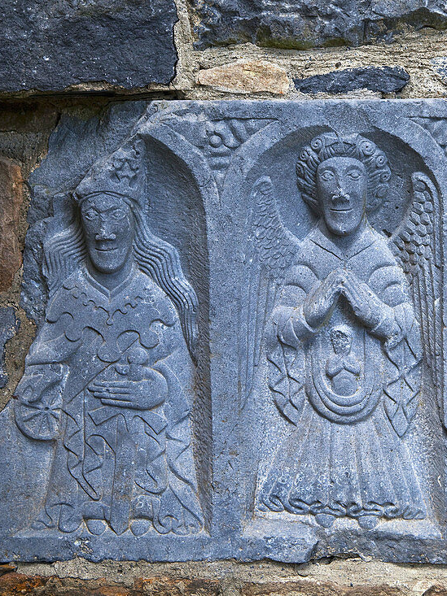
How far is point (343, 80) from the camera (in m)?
2.32
